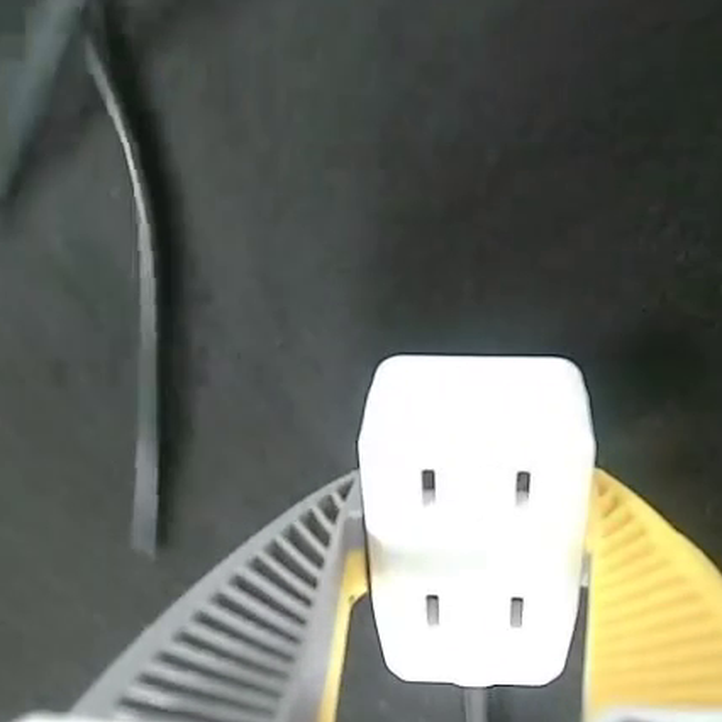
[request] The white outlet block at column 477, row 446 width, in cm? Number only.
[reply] 3.2
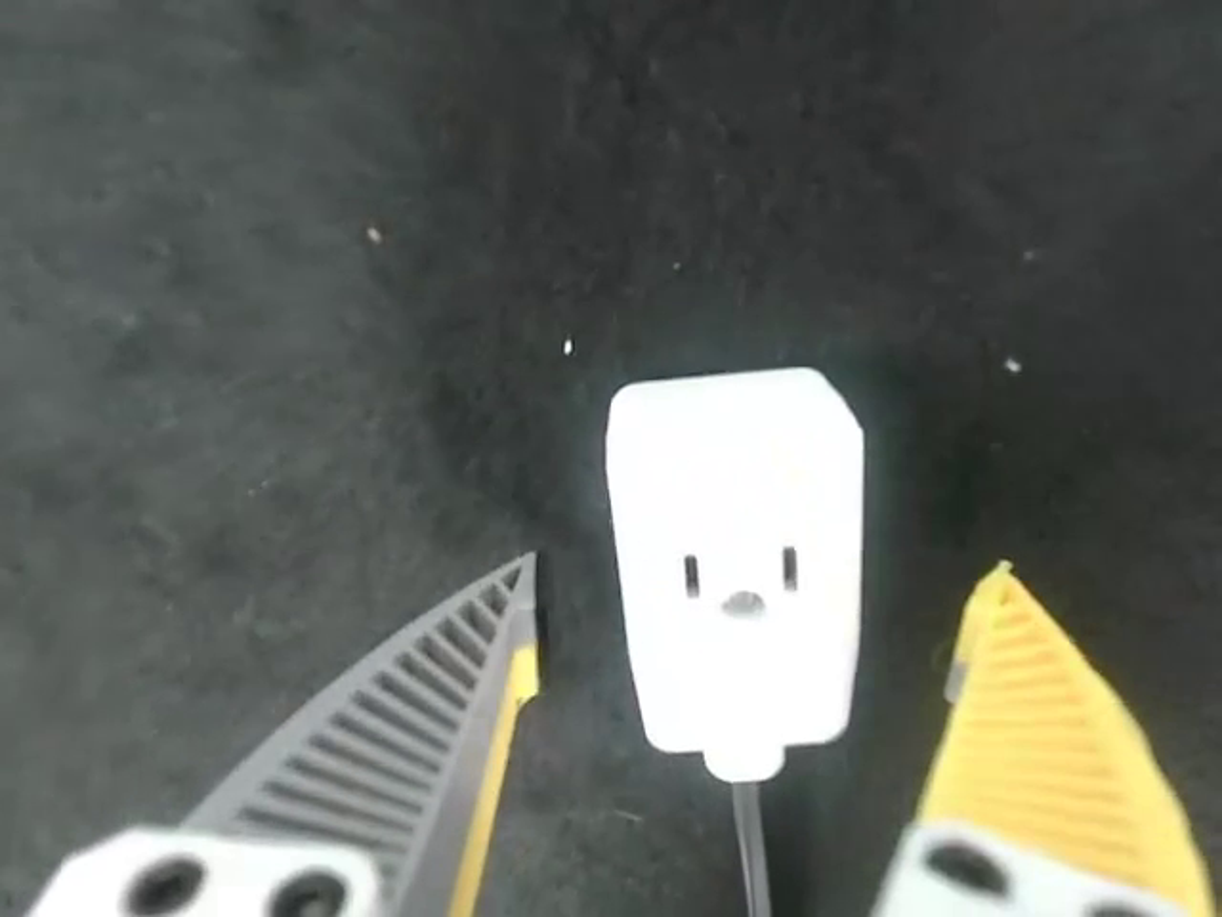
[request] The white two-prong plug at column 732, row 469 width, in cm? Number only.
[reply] 2.9
